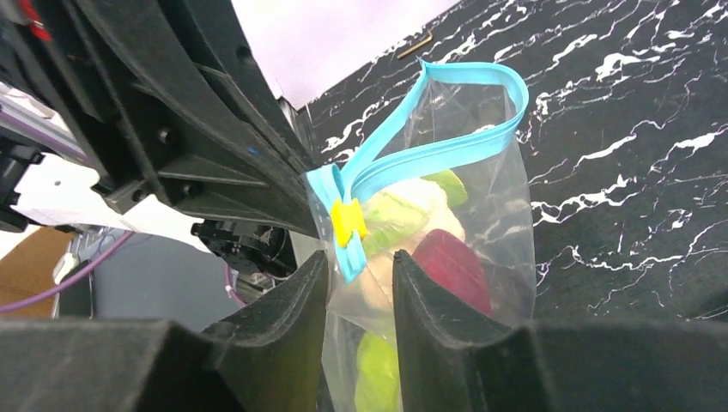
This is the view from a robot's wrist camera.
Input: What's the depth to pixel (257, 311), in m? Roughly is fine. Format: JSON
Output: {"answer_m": 0.08}
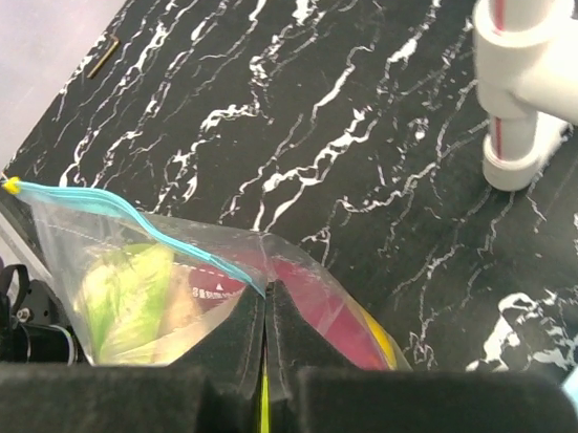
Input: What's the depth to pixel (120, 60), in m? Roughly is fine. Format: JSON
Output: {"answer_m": 0.56}
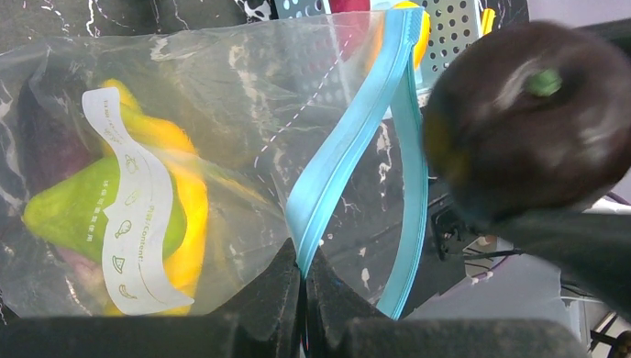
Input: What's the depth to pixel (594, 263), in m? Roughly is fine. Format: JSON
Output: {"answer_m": 0.12}
